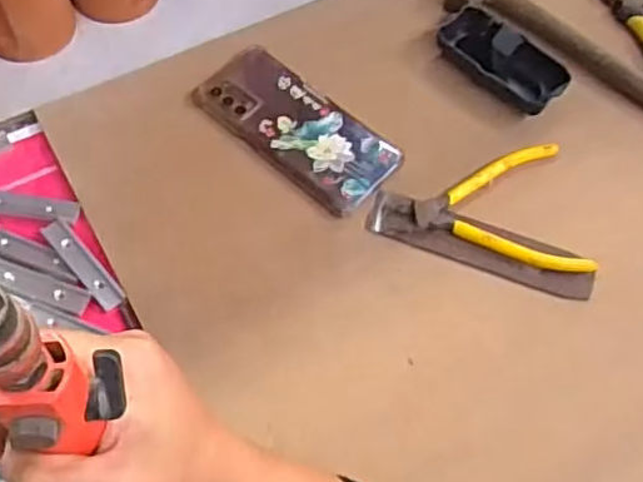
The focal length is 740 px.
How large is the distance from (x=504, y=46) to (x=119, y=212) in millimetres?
329

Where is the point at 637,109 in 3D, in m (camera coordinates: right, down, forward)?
(0.246, -0.102, 0.586)

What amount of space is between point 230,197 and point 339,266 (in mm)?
98

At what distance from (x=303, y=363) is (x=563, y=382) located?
7.11 inches

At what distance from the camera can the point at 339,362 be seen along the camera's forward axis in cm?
50.5

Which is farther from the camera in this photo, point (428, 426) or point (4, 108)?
point (4, 108)

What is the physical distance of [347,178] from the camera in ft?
1.831

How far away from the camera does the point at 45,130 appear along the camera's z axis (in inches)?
22.64

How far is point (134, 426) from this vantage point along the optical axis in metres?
0.321

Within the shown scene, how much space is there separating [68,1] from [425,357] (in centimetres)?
39.8

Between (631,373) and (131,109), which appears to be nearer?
(631,373)

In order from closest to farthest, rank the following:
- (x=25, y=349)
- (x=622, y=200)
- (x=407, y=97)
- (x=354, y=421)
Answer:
(x=25, y=349) < (x=354, y=421) < (x=622, y=200) < (x=407, y=97)

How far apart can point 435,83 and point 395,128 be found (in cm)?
4.9

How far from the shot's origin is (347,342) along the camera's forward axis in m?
0.511

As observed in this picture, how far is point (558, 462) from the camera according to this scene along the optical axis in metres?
0.484

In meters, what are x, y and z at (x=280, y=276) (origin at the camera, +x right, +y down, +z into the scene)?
(-0.030, 0.026, 0.532)

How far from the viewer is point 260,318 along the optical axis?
519mm

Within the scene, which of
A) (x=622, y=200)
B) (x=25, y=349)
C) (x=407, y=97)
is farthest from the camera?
(x=407, y=97)

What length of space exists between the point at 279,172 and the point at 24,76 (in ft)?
0.725

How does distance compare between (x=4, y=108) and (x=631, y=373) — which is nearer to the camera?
(x=631, y=373)

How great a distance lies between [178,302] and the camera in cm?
52.5

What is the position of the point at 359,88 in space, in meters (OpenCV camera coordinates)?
(0.031, -0.124, 0.612)

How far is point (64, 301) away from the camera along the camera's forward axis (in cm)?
51.1
